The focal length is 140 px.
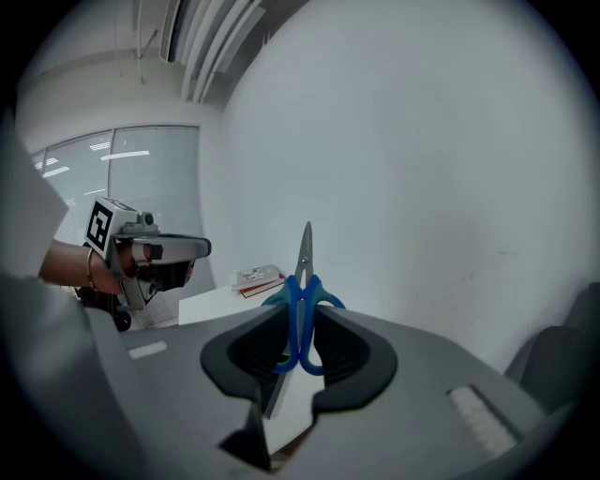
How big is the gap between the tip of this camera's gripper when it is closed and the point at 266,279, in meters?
0.69

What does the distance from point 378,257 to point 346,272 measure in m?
0.14

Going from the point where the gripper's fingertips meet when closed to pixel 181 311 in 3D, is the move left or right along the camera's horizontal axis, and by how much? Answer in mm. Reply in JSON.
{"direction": "left", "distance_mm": 579}

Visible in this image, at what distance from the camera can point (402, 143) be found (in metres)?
0.29

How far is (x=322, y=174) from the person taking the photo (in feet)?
1.69

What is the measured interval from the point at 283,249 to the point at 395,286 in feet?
1.86

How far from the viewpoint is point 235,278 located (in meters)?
0.73

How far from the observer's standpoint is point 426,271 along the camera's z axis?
1.012 ft

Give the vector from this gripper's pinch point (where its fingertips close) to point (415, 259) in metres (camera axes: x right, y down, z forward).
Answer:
(0.322, 0.008, 0.221)

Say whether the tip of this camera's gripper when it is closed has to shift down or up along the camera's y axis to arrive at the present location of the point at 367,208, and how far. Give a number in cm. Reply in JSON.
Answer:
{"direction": "up", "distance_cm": 14.3}

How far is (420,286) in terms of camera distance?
32.3cm

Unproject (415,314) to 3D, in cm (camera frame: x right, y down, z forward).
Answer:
(35.2, 23.9, 33.5)

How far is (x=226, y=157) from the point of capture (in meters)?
1.26

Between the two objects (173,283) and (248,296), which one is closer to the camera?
(173,283)

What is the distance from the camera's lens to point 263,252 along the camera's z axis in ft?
3.15

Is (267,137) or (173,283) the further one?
(267,137)

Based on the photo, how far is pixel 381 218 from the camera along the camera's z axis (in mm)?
386

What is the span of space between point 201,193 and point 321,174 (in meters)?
1.55

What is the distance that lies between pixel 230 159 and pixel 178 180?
71.0cm

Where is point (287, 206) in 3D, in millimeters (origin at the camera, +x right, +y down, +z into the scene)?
(-72, -154, 699)

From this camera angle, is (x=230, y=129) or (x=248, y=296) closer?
(x=248, y=296)

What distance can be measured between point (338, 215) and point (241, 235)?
995 millimetres

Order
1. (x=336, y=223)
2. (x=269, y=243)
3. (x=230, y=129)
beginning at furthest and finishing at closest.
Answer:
1. (x=230, y=129)
2. (x=269, y=243)
3. (x=336, y=223)

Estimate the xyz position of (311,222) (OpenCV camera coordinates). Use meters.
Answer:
(0.043, -0.063, 0.598)

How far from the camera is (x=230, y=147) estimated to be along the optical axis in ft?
3.81

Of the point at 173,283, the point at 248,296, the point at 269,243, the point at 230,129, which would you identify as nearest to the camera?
the point at 173,283

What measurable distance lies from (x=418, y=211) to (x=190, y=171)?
6.568 feet
